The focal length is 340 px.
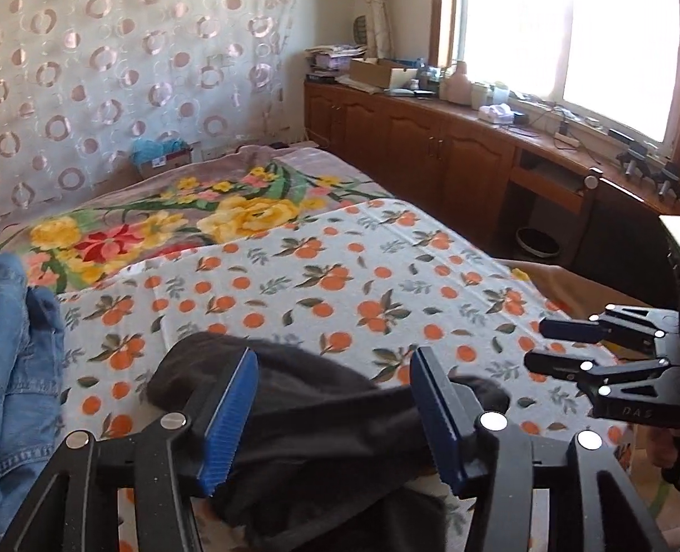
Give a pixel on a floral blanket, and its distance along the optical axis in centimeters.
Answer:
(163, 227), 93.3 centimeters

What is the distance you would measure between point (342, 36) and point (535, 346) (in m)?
2.415

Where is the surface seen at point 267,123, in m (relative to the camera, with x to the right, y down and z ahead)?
(-0.461, -0.971, 1.999)

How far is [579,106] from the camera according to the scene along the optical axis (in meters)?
1.236

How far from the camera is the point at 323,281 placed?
0.388m

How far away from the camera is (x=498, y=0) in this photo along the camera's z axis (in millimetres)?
1286

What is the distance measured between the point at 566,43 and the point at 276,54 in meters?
1.671

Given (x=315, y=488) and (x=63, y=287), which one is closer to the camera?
(x=315, y=488)

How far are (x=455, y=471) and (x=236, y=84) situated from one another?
215.0cm

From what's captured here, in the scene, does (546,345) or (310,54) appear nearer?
(546,345)

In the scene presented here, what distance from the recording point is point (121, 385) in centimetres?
25.7

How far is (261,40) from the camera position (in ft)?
5.430

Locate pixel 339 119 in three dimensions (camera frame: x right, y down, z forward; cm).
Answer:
(0.0, -94.0, 191.5)

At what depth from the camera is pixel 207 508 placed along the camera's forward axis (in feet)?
0.612

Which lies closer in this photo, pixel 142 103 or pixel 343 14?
pixel 142 103

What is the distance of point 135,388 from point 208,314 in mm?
111

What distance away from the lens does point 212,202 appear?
1.051m

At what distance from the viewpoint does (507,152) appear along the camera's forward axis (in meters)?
1.209
